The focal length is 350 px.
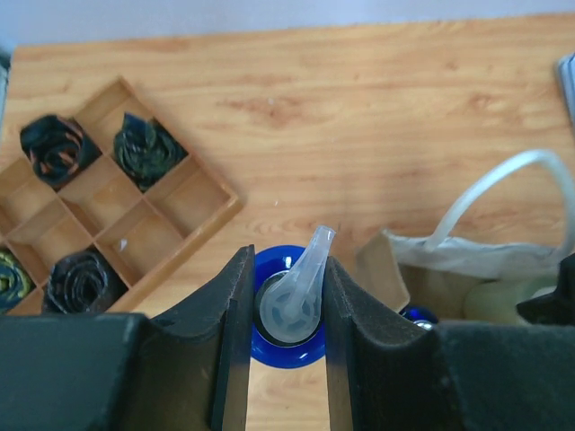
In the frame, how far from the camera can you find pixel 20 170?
490mm

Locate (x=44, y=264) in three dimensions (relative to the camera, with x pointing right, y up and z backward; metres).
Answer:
(-0.344, -0.063, -0.480)

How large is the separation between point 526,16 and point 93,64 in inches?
27.62

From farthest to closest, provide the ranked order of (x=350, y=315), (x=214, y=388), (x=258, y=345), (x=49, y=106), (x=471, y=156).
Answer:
(x=49, y=106) → (x=471, y=156) → (x=258, y=345) → (x=350, y=315) → (x=214, y=388)

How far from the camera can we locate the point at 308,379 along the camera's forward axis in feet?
1.450

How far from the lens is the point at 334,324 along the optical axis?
9.5 centimetres

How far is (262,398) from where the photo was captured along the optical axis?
0.438m

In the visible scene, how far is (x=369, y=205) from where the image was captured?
0.493 metres

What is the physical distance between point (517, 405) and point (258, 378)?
459mm

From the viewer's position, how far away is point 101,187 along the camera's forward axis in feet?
1.662

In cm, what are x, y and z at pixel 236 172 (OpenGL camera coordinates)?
(-8.2, 6.7, -51.1)

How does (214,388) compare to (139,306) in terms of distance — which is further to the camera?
(139,306)

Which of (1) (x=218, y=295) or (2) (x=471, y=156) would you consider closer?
(1) (x=218, y=295)

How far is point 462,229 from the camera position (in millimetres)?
481

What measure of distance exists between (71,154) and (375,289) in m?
0.436

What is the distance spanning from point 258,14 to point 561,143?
0.491 metres

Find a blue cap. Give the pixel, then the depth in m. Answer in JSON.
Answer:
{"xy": [287, 346], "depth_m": 0.130}

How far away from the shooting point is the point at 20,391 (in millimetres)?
30
